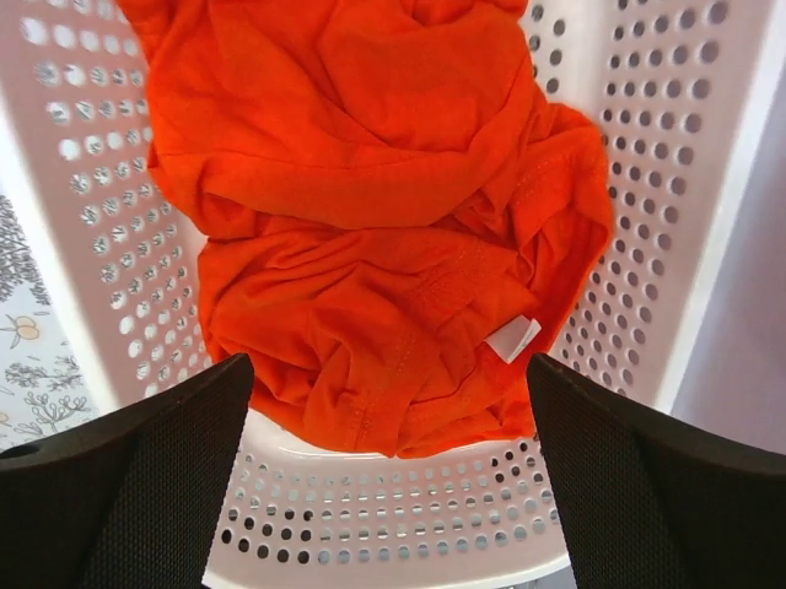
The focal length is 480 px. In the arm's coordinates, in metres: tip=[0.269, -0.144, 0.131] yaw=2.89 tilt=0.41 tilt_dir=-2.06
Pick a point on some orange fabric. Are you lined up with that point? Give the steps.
Orange fabric: pixel (386, 184)
Spot straight below the gripper: (374, 267)
Offset right in the picture ≈ 0.005 m
Offset up in the picture ≈ 0.036 m
Picture right, in the arm's axes = (cos(yaw), sin(yaw)) = (cos(2.89), sin(2.89)) = (-0.969, 0.249)
Picture up, in the arm's axes = (-sin(yaw), cos(yaw)) = (-0.249, -0.969)
Move = offset right · picture right + offset up · picture up = 0.005 · (-0.969, 0.249) + 0.036 · (-0.249, -0.969) = (-0.014, -0.034) m
Goal = tip + move = (0.269, -0.144) + (-0.014, -0.034) = (0.255, -0.178) m
Length of the move = √((-0.014)² + (-0.034)²) = 0.037 m
Lined up (within 0.02 m)? 0.037 ≥ 0.02, so no
